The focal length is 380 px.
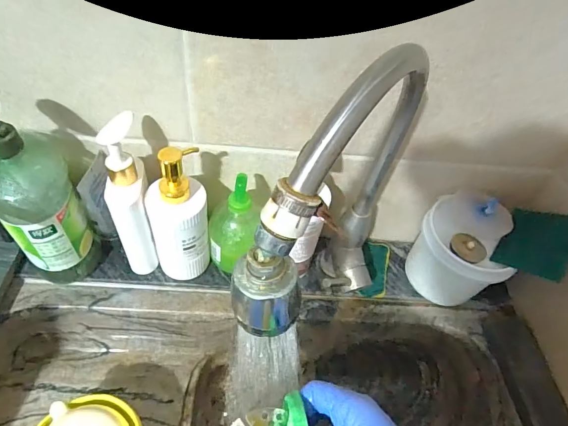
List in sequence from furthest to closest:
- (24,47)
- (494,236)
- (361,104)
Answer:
(494,236)
(24,47)
(361,104)

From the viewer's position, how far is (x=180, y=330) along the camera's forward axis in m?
0.566

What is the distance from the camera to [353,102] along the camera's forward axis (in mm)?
221

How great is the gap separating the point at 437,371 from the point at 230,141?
0.523m

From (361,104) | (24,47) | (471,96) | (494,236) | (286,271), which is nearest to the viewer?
(361,104)

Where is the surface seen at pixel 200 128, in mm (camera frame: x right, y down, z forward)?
(-104, -105, 468)

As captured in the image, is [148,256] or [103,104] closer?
[103,104]

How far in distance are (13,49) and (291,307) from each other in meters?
0.391

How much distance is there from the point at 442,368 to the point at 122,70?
66.3cm

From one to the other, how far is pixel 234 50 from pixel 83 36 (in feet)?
0.500

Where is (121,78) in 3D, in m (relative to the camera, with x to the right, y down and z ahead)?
(-0.179, -0.148, 0.412)

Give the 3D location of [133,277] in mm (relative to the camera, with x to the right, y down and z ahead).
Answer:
(-219, 94, 547)

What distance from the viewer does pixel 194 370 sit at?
1.900ft

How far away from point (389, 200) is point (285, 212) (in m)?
0.391

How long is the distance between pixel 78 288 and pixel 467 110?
558 millimetres

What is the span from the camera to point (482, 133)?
0.482 metres

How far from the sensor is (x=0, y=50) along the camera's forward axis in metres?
0.388

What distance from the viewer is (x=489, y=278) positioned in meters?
0.495

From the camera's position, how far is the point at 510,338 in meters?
0.532

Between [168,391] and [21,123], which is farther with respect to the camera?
[168,391]

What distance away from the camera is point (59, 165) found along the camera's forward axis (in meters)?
0.444

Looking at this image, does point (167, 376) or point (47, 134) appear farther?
point (167, 376)

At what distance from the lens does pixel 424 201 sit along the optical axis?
59.3cm
